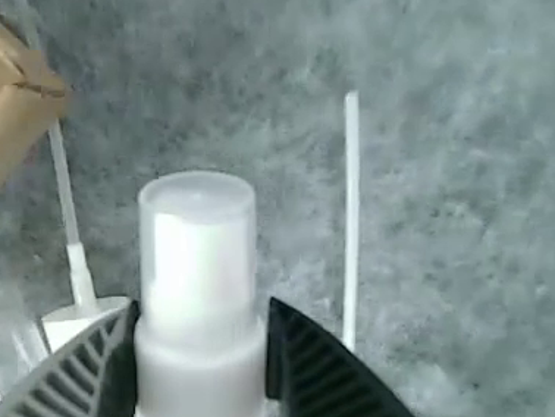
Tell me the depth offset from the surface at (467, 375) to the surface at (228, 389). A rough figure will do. -65 mm
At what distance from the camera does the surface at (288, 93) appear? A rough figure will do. 165 mm
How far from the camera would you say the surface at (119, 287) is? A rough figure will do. 172 mm
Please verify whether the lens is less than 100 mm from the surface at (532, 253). no
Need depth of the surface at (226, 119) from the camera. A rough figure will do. 165 mm
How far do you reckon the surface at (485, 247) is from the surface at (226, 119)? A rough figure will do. 75 mm
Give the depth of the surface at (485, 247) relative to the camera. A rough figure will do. 176 mm
